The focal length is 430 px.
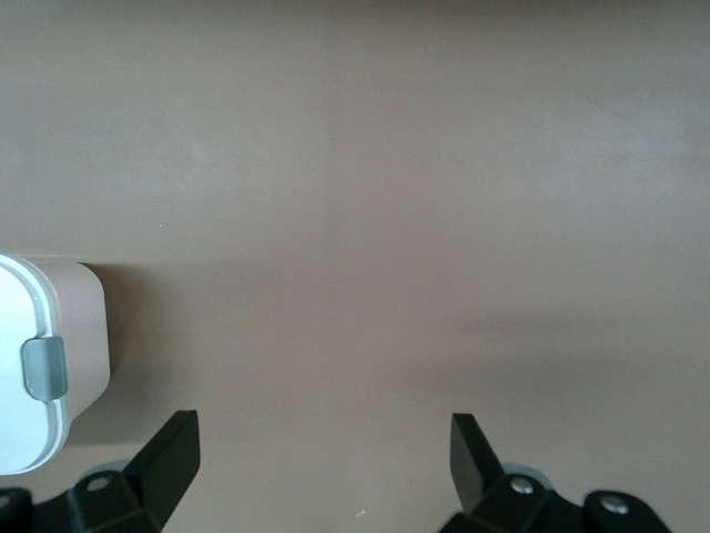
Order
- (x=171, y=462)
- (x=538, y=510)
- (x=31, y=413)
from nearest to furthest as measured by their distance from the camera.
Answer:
1. (x=538, y=510)
2. (x=171, y=462)
3. (x=31, y=413)

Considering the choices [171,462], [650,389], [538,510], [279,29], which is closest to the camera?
[538,510]

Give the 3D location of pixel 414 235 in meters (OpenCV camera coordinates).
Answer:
(0.076, -0.043, 0.576)

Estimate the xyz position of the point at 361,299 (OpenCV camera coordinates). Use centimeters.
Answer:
(0.4, 4.2, 58.3)

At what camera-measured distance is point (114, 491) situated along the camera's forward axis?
107 mm

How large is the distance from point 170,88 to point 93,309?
0.978 ft

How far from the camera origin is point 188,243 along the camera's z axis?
57.1 centimetres

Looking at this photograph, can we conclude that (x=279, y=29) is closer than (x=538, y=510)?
No

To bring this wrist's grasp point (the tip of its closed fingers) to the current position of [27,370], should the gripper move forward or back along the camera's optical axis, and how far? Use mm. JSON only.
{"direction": "forward", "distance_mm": 258}

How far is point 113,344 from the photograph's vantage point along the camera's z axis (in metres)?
0.58

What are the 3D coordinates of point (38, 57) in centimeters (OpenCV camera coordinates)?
(-40.8, -27.0, 54.4)

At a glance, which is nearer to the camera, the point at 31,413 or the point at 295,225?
the point at 31,413

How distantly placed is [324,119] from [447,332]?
0.33 metres

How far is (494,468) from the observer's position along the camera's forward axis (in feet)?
0.38

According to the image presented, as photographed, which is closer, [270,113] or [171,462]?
[171,462]

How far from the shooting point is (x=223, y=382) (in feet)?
1.94

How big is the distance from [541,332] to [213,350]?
453mm

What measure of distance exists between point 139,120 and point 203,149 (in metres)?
0.09

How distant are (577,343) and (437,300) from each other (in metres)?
0.21

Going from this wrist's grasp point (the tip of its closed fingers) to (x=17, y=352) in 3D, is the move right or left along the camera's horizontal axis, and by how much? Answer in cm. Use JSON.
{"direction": "left", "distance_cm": 32.7}

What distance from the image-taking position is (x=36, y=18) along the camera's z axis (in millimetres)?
540

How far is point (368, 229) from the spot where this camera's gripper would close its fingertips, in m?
0.42

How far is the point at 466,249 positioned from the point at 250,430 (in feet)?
1.28

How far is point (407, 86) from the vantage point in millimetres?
556

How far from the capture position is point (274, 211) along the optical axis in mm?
569

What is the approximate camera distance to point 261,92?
1.816 ft

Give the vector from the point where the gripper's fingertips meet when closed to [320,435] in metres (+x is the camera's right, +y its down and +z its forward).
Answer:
(-0.042, 0.175, 0.437)
